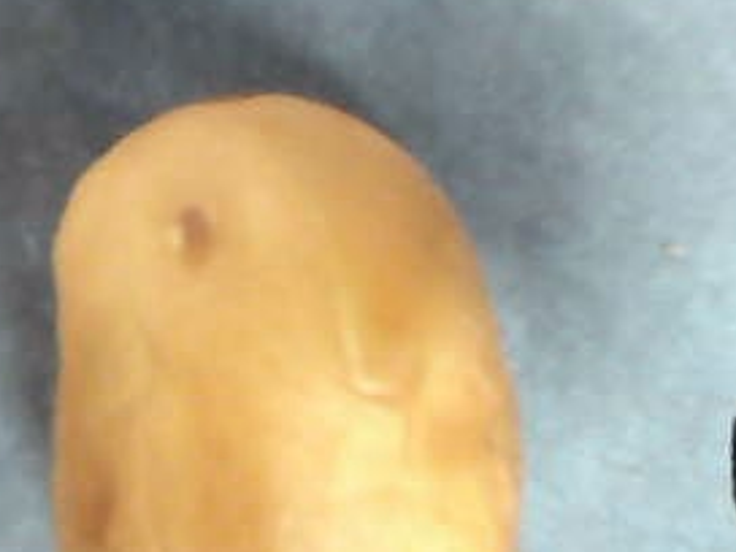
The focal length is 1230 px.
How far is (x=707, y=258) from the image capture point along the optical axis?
7.71 inches

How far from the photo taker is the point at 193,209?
144 mm

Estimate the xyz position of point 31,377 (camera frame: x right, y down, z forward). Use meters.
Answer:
(-0.051, 0.015, 0.185)

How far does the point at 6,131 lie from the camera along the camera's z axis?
182 mm

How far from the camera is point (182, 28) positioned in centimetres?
18.4

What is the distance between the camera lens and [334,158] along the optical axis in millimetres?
149

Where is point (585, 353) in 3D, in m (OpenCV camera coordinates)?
(0.034, 0.012, 0.195)

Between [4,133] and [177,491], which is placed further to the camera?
[4,133]

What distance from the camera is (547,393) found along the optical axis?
0.194 m

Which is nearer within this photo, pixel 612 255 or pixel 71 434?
pixel 71 434

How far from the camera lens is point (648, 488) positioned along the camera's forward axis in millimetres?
197

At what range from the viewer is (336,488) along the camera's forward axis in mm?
134

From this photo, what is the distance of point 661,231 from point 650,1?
0.036m

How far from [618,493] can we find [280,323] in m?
0.083

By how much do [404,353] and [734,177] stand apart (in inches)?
3.19

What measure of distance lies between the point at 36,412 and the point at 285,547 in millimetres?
67

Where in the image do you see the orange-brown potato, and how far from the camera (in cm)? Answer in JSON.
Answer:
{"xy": [282, 458], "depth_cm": 13.4}
